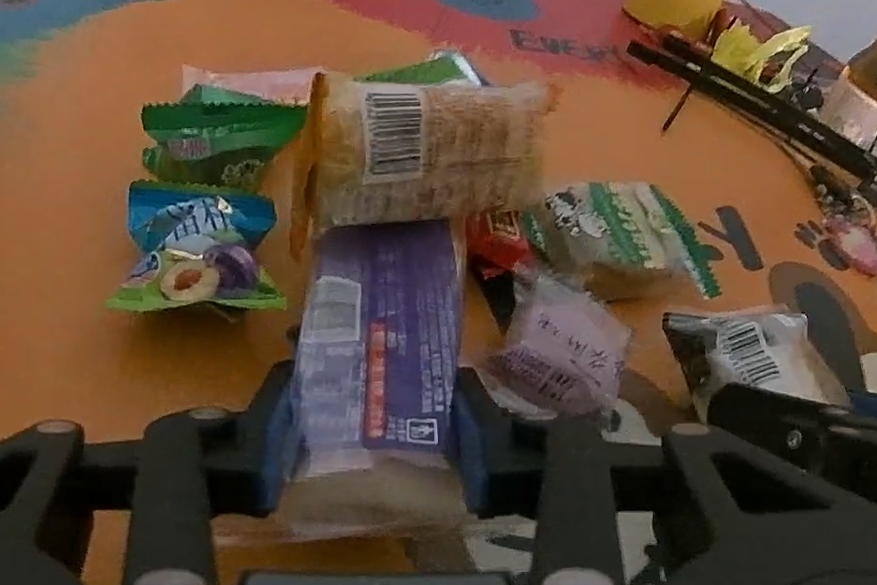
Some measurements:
Left/right direction to push the purple snack pack at [383, 332] to the blue plum pack at [196, 257]: left.
The barcode at [395, 134], compared to the blue plum pack at [196, 257], appears on the right side in the image.
Vertical direction of the blue plum pack at [196, 257] from the barcode at [395, 134] in the frame: down
The purple snack pack at [383, 332] is the target; the vertical direction the barcode at [395, 134] needs to travel in the image is down.
